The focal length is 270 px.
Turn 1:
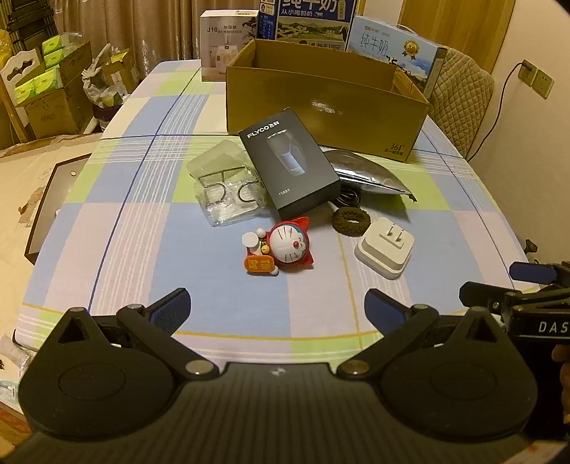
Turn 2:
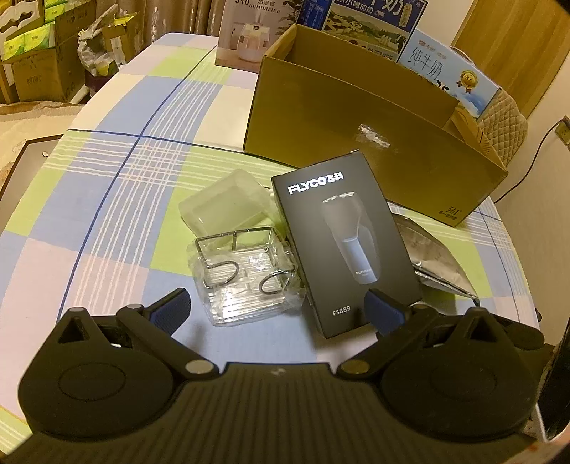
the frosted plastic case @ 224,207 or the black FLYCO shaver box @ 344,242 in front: the black FLYCO shaver box
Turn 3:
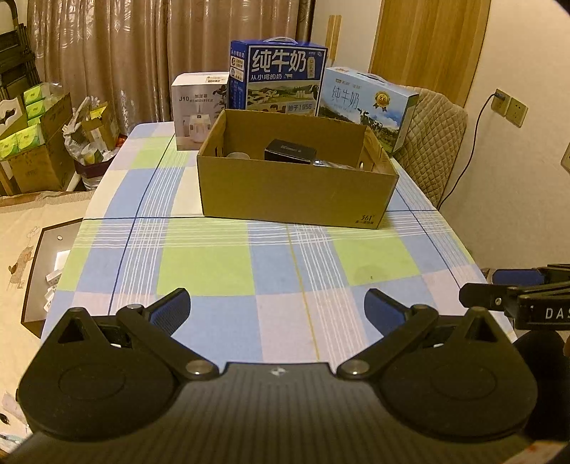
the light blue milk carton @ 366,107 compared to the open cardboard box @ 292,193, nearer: the open cardboard box
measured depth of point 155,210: 48.1 centimetres
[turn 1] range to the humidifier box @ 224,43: 51.0 centimetres
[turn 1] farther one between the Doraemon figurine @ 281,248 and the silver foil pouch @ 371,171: the silver foil pouch
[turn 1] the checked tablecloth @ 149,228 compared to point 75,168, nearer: the checked tablecloth @ 149,228
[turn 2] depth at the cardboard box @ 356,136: 26.7 centimetres
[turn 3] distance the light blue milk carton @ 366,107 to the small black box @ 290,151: 41.1 centimetres
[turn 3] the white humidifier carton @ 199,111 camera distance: 57.3 centimetres
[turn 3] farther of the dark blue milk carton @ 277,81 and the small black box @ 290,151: the dark blue milk carton
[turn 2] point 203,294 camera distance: 20.6 centimetres
